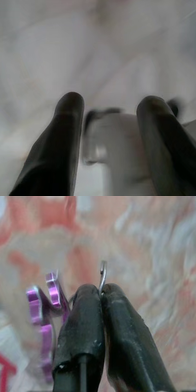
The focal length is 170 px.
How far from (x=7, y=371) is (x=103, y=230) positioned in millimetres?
877

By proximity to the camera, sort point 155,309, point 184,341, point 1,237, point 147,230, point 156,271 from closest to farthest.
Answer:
point 1,237
point 147,230
point 156,271
point 155,309
point 184,341

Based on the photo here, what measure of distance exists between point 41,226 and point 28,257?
4.4 cm

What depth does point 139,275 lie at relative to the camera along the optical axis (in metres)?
0.263

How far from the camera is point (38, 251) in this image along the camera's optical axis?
0.688 ft

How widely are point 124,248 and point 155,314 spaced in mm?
152

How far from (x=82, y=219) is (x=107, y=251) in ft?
0.177

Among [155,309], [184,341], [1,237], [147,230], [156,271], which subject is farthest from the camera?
[184,341]

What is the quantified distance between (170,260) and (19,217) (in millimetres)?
220

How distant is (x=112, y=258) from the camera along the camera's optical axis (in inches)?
9.33

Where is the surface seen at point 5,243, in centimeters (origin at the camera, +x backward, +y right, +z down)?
(-19.6, -11.5, -6.2)

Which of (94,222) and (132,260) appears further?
(132,260)

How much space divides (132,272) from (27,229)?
0.159 meters

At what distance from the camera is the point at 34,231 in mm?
196

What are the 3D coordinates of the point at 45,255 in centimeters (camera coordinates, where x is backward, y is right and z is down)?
(-21.4, -7.0, -5.1)

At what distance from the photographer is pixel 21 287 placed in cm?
23.2

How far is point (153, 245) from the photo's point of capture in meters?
0.239

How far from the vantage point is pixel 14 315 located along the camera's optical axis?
10.09 inches

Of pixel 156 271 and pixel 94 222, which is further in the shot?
pixel 156 271

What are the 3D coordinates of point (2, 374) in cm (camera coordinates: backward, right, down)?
(-77.3, -46.5, 39.1)

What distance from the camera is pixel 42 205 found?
18.3 centimetres

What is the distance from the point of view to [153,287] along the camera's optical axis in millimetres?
283

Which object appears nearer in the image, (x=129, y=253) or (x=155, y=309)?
(x=129, y=253)
